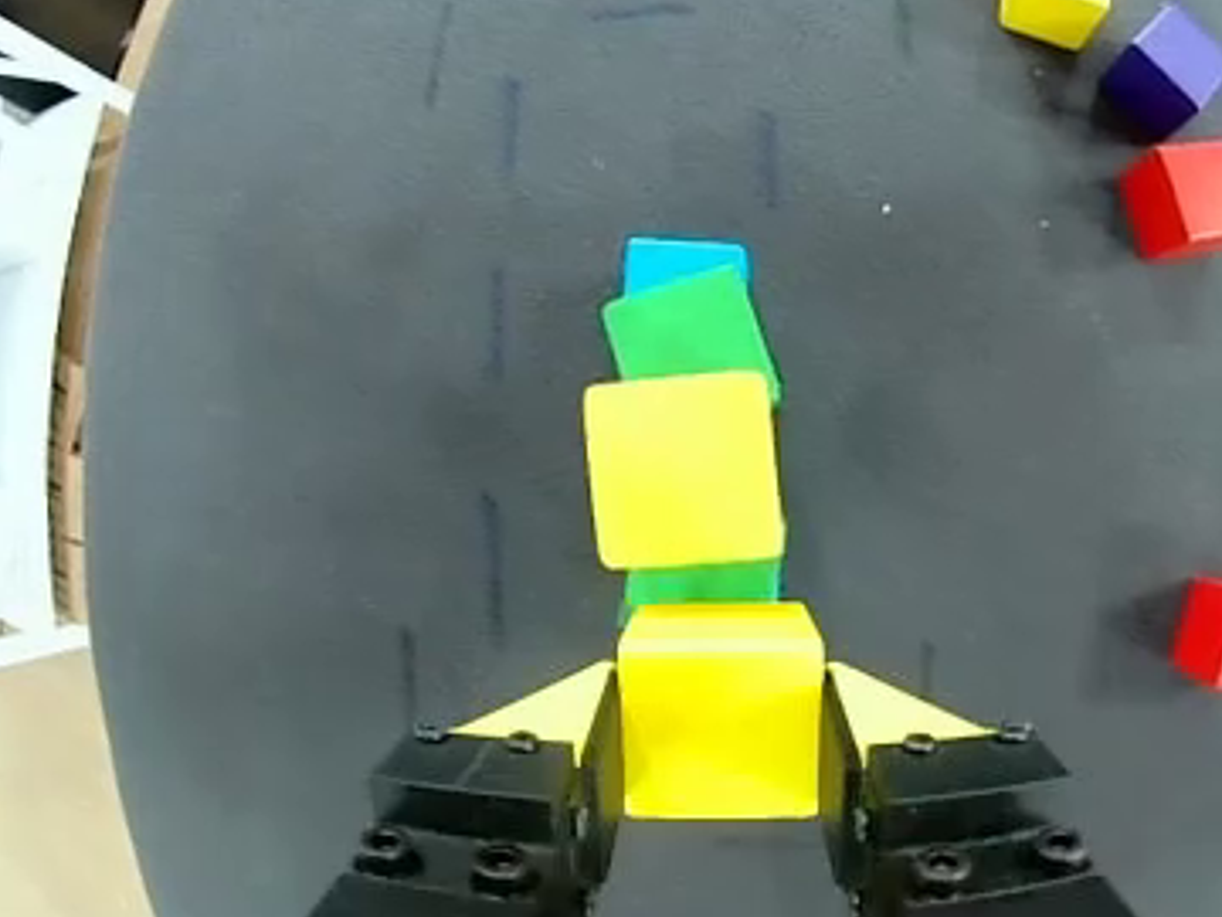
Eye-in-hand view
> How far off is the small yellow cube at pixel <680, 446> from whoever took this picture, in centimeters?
The camera is 11.7 centimeters from the small yellow cube at pixel <680, 446>.
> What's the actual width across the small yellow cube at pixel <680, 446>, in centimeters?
Close to 3.0 centimeters.
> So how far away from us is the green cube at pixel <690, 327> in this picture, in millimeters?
Depth: 147 millimeters.
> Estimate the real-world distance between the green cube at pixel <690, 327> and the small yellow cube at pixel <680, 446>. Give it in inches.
1.5 inches
